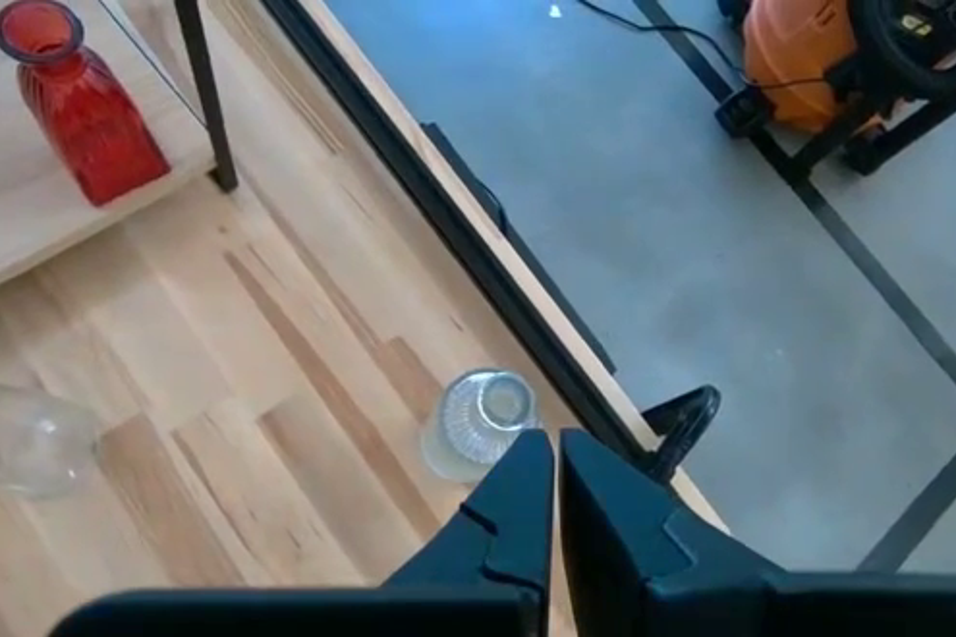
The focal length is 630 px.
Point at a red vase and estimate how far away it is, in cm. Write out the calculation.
Location: (78, 99)
Opposite edges: (37, 119), (111, 73)
Size in the image = √((111 - 37)² + (119 - 73)²) = 87 px
Physical size ≈ 4.5 cm
Distance = focal length × physical size / size in the image = 630 × 4.5 / 87 = 32.6 cm
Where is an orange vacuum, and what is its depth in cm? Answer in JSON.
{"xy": [844, 56], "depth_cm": 146.9}
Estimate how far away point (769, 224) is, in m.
1.692
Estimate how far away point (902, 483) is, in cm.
155.5
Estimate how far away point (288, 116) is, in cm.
48.8
